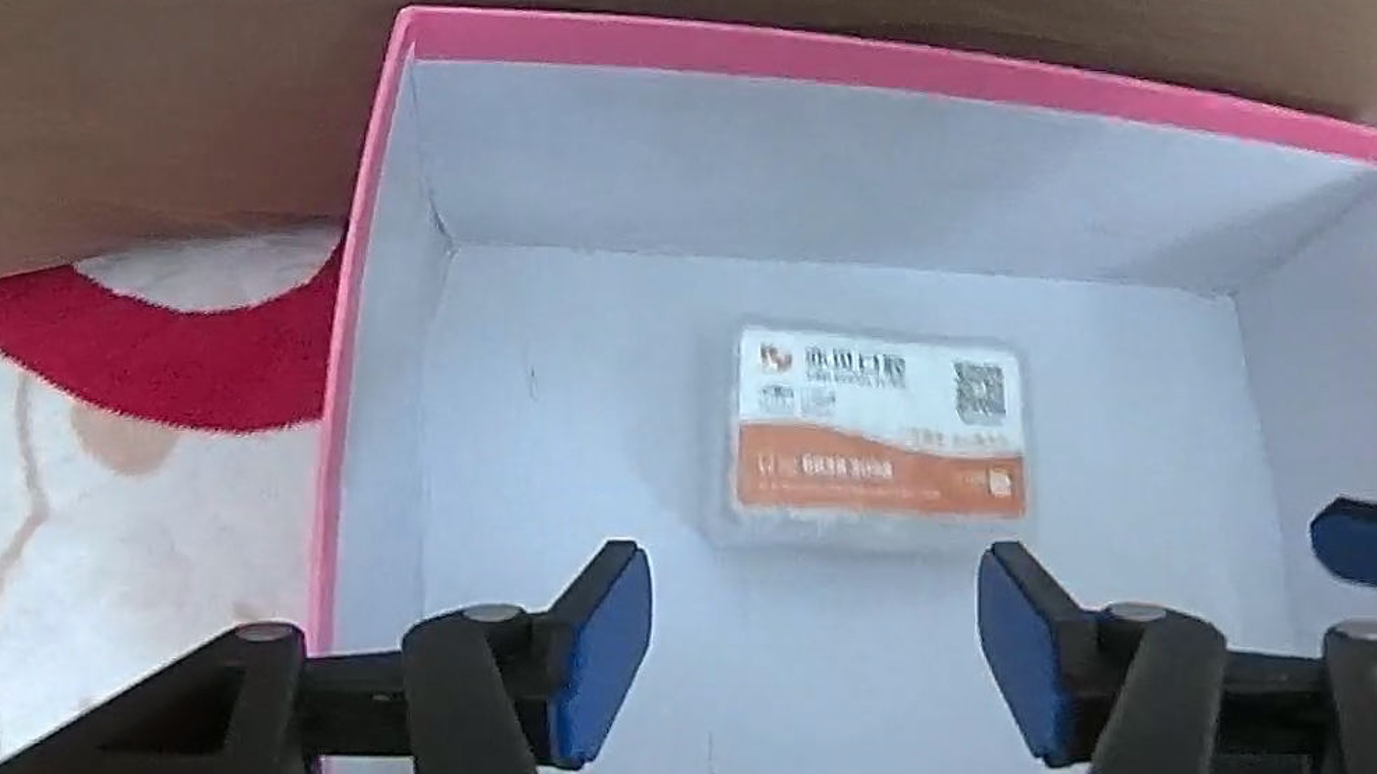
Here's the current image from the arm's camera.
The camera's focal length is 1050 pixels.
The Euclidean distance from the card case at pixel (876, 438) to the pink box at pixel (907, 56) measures 87 mm.
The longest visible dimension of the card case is 76 mm.
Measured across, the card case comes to 51 mm.
